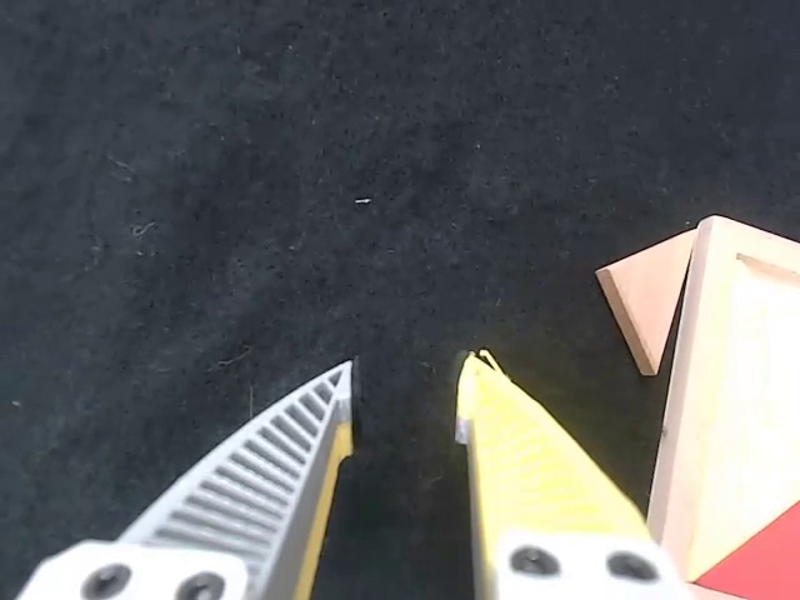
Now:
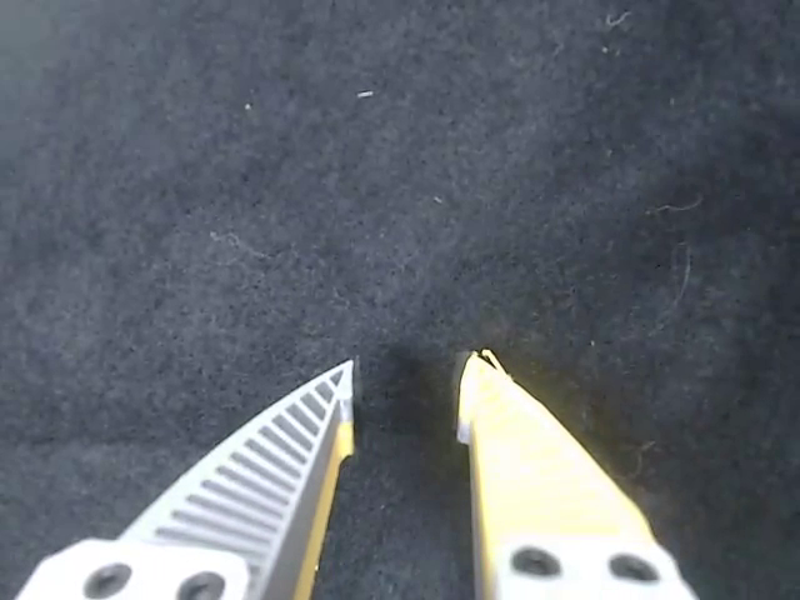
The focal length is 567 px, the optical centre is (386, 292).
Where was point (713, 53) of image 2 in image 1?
[238, 239]
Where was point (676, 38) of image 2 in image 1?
[206, 234]
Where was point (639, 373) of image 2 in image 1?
hidden
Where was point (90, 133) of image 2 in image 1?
out of view
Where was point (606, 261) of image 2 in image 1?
[190, 419]
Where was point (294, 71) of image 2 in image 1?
out of view
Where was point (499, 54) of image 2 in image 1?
[58, 272]
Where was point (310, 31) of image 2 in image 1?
out of view
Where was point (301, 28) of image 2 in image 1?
out of view
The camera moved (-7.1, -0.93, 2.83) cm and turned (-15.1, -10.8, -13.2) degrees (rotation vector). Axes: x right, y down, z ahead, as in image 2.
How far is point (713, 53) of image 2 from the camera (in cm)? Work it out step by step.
In image 1: (238, 239)
Lens distortion: small
With the camera's turn undone = (238, 239) rotated by (15.1, 10.8, 13.2) degrees = (376, 63)
Shift in x = 376 - 713 = -337 px
Pixels from centre = 376 - 386 = -10 px
Depth = (focal length * move right - pixels from centre * move ahead) / shift = (567 * (-7.1) - (-10) * 2.83) / (-337) = (-4025.7 - (-28.3)) / (-337) = -3997.4 / (-337) = 11.9 cm
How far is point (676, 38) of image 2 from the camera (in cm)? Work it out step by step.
In image 1: (206, 234)
Lens distortion: small
With the camera's turn undone = (206, 234) rotated by (15.1, 10.8, 13.2) degrees = (345, 52)
Shift in x = 345 - 676 = -331 px
Pixels from centre = 345 - 386 = -41 px
Depth = (focal length * move right - pixels from centre * move ahead) / shift = (567 * (-7.1) - (-41) * 2.83) / (-331) = (-4025.7 - (-116.03)) / (-331) = -3909.67 / (-331) = 11.8 cm
